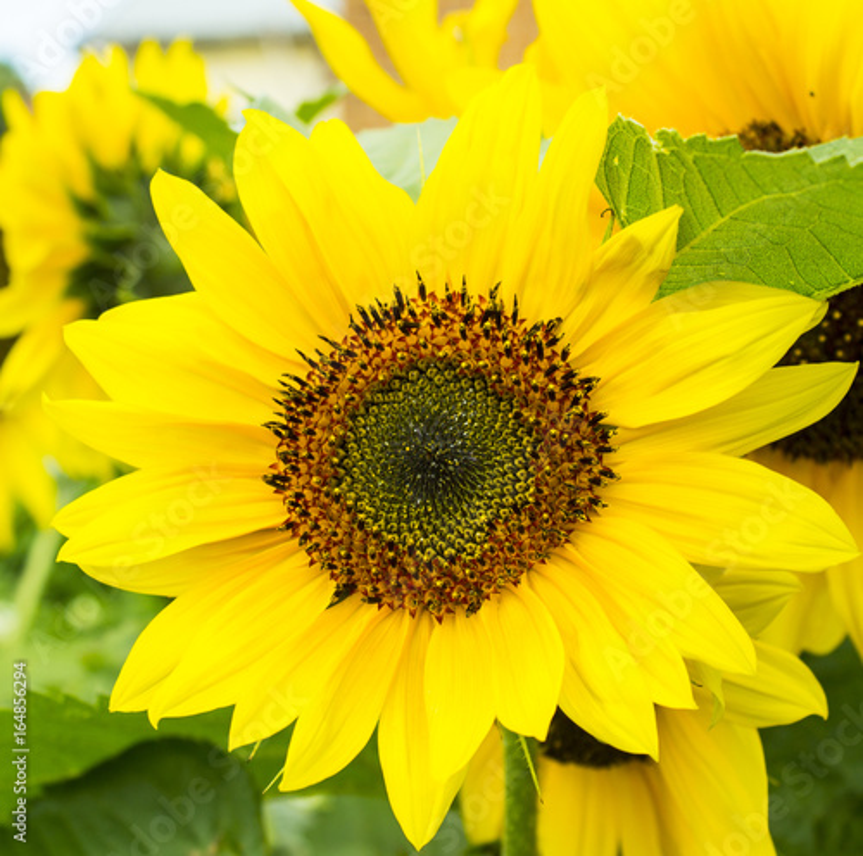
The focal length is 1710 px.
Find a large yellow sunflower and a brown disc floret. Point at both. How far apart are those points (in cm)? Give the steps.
Large yellow sunflower: at (440, 456), depth ≈ 35.3 cm
Brown disc floret: at (439, 453), depth ≈ 35.3 cm
Offset across the image ≈ 0.1 cm
Depth offset = 35.3 − 35.3 = 0.0 cm
Straight-line distance = √(offset across the image² + depth offset²) = √(0.1² + 0.0²) = 0.1 cm
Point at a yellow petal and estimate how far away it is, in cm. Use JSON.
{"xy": [694, 351], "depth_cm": 31.8}
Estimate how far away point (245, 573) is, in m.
0.343
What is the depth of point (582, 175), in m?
0.315
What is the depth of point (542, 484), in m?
0.348
